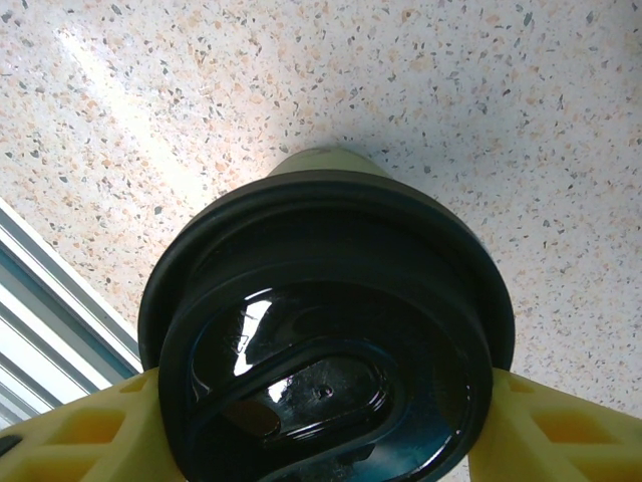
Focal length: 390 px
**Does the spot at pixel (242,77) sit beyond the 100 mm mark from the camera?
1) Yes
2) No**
1

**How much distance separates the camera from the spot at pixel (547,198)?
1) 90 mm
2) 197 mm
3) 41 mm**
2

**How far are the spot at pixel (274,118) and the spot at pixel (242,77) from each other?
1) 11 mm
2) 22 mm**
2

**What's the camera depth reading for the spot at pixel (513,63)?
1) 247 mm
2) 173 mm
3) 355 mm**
2

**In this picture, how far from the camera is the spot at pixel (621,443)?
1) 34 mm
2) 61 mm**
2

